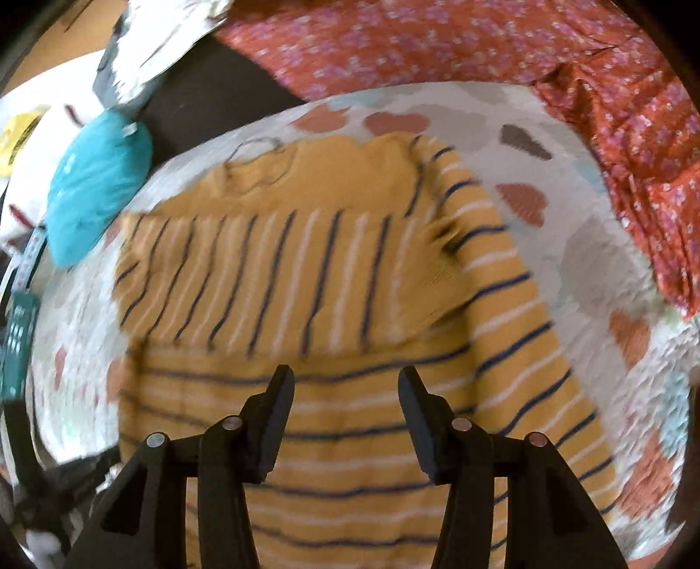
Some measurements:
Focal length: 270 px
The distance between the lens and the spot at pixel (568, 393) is 13.1 cm.
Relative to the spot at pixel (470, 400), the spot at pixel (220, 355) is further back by 5.0 cm.
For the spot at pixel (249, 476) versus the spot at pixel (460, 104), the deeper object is the spot at pixel (460, 104).
